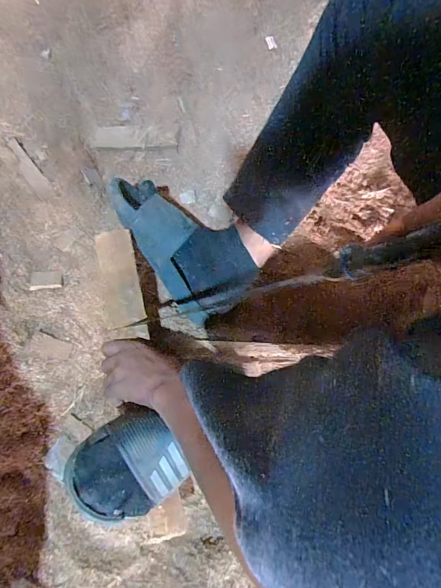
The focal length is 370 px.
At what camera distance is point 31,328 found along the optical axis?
62.2 centimetres

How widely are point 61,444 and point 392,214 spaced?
0.67 m

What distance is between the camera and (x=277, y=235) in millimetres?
525

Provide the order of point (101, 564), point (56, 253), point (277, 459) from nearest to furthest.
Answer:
point (277, 459) → point (101, 564) → point (56, 253)

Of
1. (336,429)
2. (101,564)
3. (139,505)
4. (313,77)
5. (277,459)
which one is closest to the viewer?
(277,459)

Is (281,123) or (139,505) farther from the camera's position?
(281,123)

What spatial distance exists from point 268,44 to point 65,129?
429 millimetres

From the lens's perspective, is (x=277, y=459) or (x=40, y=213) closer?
(x=277, y=459)

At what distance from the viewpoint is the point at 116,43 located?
774mm

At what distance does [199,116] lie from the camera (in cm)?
72.4

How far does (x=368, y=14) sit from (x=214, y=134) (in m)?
0.35

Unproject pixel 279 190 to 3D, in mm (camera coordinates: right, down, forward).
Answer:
(82, -143, 521)

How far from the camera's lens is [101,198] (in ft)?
2.26

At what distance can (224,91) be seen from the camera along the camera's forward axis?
739mm

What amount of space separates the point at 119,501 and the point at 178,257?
1.083ft

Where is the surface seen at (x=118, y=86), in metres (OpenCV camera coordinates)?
(-0.204, -0.415, 0.748)

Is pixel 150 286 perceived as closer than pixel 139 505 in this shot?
No

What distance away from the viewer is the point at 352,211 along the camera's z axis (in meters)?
0.66

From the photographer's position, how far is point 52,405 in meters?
0.61

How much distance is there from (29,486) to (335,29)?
2.480 feet

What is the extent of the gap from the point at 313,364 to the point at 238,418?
0.07 meters

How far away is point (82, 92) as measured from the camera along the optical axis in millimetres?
732

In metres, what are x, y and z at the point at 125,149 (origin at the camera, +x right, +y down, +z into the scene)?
(-0.181, -0.275, 0.715)
